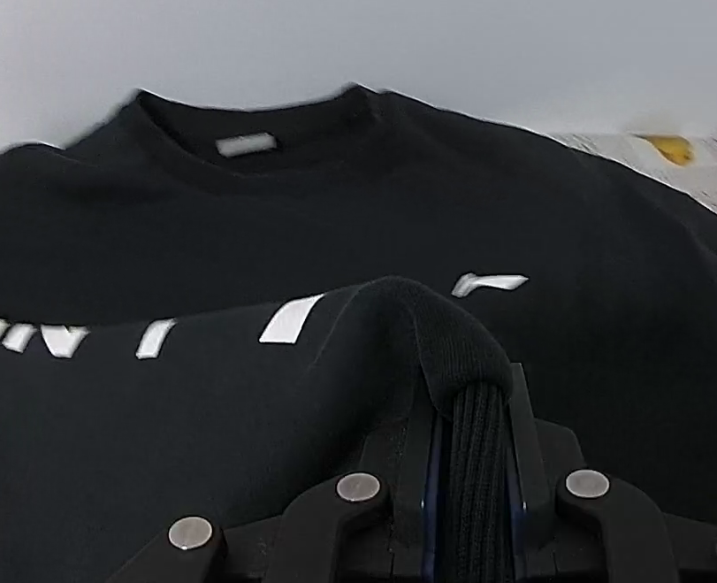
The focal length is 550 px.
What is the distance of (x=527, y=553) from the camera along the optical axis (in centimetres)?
7.2

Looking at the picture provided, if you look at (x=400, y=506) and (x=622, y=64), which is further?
(x=622, y=64)

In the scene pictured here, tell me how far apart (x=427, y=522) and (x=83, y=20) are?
0.356m

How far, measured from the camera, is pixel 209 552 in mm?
71

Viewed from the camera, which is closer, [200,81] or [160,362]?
[160,362]

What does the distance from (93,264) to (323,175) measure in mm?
151

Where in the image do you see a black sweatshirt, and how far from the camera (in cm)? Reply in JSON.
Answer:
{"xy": [316, 192], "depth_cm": 32.5}

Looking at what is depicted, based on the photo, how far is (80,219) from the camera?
294 mm

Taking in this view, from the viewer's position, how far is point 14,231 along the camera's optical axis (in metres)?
0.282

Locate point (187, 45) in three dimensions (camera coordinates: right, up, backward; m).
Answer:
(-0.120, 0.157, -0.322)

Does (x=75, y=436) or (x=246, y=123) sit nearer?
(x=75, y=436)

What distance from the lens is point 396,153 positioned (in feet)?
1.132

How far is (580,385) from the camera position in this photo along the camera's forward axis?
0.806 feet

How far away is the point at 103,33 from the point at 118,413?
24.3 centimetres

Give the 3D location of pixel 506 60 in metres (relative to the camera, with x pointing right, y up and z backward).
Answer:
(0.106, 0.171, -0.364)

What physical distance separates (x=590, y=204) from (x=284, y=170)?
197 mm

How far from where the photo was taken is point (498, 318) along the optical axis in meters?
0.269

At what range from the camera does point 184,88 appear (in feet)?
1.137
